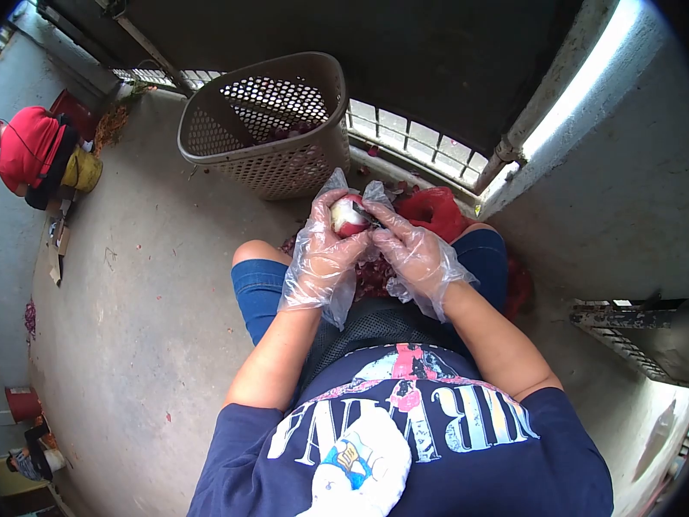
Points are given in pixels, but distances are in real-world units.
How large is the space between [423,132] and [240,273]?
81.9 cm

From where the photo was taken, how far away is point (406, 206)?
81.1cm

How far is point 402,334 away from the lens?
348mm

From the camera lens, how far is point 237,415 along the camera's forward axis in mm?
251

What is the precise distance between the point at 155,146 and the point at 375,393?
1538mm

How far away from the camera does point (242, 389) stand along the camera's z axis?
0.281 metres

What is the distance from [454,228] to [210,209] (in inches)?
34.64

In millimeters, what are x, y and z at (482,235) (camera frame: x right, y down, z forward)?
(274, -46, 471)

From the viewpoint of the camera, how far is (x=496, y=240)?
0.457 m

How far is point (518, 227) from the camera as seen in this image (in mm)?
603

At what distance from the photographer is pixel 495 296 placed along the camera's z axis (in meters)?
0.461

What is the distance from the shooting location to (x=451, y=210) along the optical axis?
2.123 ft

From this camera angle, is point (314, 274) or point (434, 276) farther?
point (314, 274)

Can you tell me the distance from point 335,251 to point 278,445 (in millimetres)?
203

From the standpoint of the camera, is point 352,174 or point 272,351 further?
point 352,174

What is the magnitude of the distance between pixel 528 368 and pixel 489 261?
249 mm

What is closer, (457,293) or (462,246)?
(457,293)

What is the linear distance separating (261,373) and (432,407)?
0.199 metres

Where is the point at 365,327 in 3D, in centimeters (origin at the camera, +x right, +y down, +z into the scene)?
(2.9, 9.3, 35.0)

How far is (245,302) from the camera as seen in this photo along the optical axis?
1.441ft

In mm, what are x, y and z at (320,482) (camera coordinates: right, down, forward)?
(-14, 145, 126)

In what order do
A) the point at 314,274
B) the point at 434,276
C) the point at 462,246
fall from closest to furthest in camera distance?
the point at 434,276, the point at 314,274, the point at 462,246

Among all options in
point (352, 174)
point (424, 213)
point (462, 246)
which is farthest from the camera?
point (352, 174)
